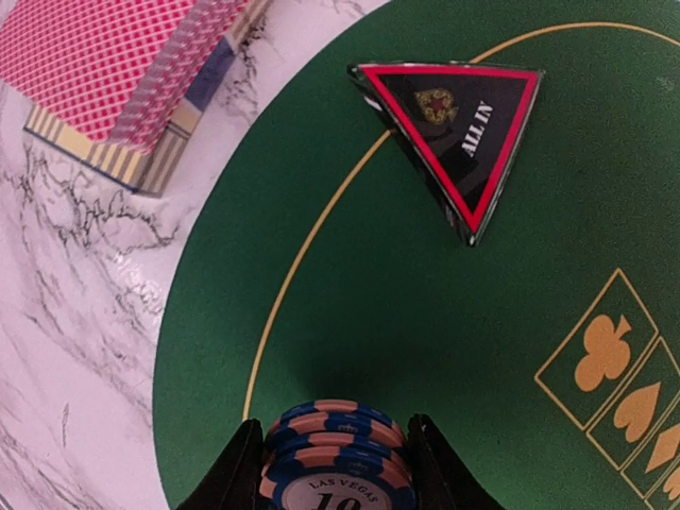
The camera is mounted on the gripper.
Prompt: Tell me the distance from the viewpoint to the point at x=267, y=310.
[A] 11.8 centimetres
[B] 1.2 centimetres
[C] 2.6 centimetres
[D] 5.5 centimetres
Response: [A]

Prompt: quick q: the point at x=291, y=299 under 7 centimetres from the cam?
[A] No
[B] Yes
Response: [A]

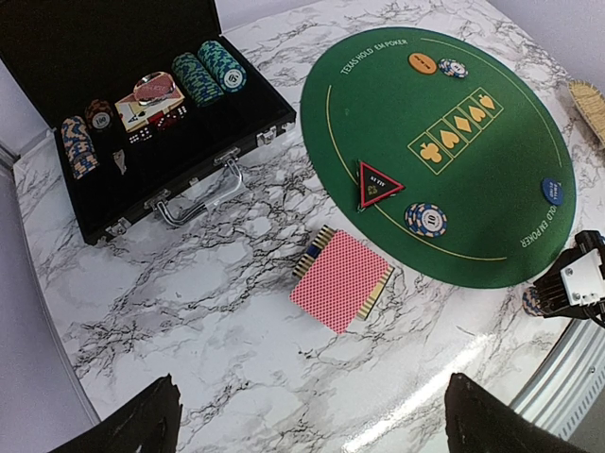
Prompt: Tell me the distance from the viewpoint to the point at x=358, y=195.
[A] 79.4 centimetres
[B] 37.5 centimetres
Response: [B]

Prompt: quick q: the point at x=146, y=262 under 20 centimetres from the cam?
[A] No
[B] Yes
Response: [A]

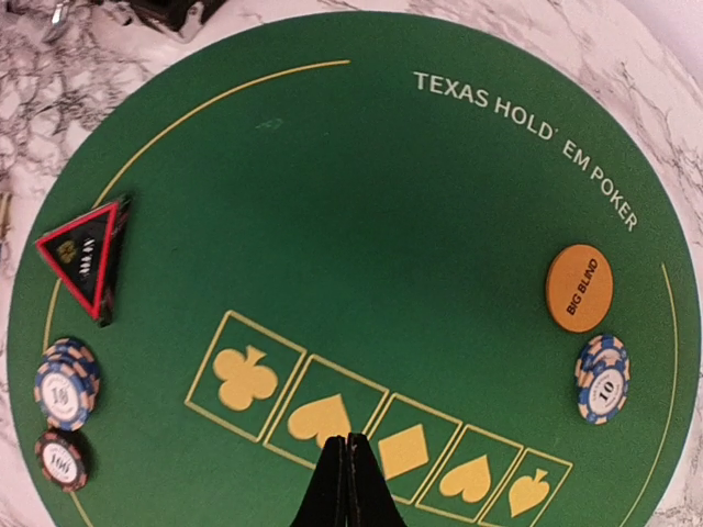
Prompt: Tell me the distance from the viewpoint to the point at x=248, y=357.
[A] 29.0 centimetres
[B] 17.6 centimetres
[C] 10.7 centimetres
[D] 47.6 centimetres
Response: [B]

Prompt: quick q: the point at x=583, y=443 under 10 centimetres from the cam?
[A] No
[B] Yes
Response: [A]

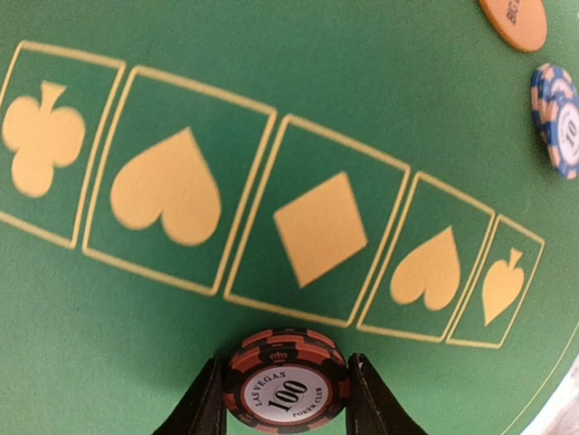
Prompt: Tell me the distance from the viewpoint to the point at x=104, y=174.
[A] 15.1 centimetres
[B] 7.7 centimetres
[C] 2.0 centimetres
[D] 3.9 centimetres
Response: [B]

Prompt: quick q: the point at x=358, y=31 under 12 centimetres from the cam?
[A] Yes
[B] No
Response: [A]

